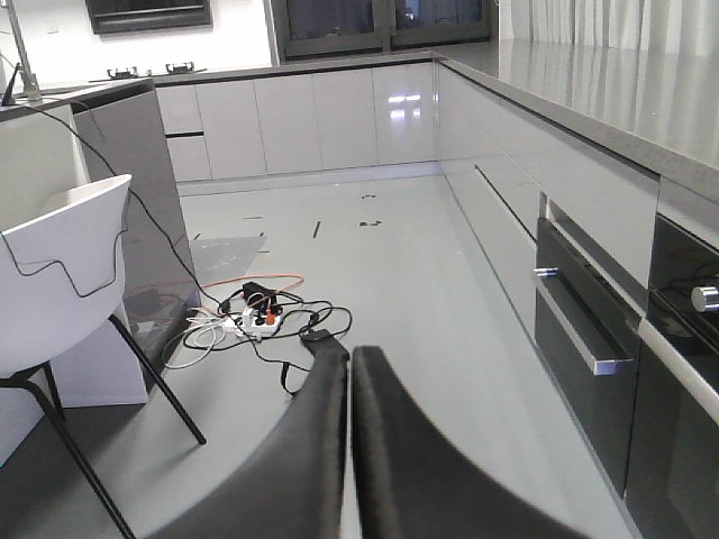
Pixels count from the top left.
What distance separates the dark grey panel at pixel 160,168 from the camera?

Roughly 77.2 in.

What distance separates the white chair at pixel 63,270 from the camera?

Roughly 42.0 in.

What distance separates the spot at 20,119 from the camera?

Roughly 48.2 in.

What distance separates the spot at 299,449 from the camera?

Roughly 3.1 in.

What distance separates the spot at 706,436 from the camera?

Roughly 29.9 in.

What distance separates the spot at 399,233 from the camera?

Roughly 114.3 in.

